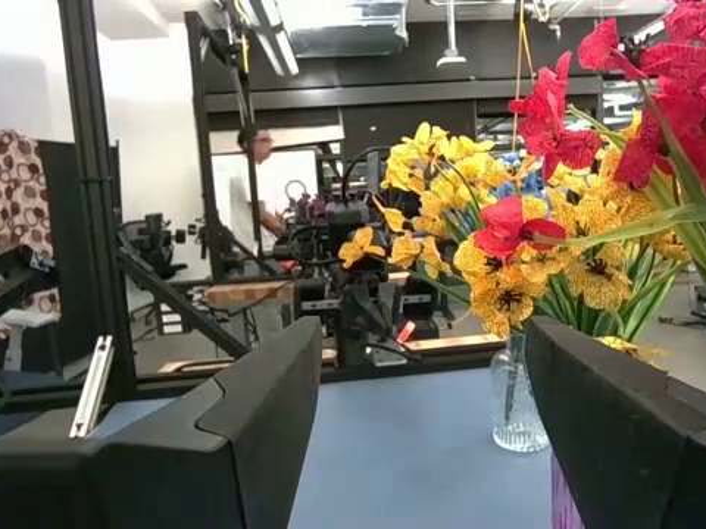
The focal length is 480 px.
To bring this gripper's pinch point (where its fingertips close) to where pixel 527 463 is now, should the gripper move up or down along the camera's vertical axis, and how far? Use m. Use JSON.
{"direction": "down", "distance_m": 0.189}

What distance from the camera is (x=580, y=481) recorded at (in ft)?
0.265

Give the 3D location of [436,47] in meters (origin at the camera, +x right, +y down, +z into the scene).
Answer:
(0.800, -2.076, 4.481)

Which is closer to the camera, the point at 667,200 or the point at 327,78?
the point at 667,200

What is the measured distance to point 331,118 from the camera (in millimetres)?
4714

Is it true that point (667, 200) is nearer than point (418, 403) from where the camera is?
Yes

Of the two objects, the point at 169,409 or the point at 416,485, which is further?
the point at 416,485

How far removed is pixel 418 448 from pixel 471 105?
4.525 m

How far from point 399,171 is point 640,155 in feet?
0.641

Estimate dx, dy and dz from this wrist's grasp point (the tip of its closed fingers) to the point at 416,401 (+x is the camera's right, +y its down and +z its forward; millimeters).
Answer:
(71, 174, 555)

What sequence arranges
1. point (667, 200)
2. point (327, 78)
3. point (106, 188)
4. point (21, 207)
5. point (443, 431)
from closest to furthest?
point (667, 200)
point (443, 431)
point (106, 188)
point (21, 207)
point (327, 78)

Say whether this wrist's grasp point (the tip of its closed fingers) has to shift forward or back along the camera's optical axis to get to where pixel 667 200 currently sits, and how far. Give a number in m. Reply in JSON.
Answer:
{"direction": "forward", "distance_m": 0.059}

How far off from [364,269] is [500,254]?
0.450 m

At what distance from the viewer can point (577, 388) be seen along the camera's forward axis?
0.263ft

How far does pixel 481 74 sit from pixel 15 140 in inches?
154.10

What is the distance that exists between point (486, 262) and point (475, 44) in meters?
4.860

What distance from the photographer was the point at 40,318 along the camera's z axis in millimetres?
1990

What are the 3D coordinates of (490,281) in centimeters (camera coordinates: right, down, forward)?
(6.0, 0.7, 20.2)

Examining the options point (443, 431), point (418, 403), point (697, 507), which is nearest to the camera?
point (697, 507)

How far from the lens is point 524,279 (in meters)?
0.192

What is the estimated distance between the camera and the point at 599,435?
74 mm

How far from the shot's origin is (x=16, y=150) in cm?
368.0

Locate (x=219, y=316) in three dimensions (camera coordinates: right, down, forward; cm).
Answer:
(-52.4, 20.7, 194.6)

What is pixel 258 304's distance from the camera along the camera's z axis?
1904mm

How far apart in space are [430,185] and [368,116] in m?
4.559

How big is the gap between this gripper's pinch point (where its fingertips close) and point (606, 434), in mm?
43

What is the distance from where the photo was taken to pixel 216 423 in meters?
0.062
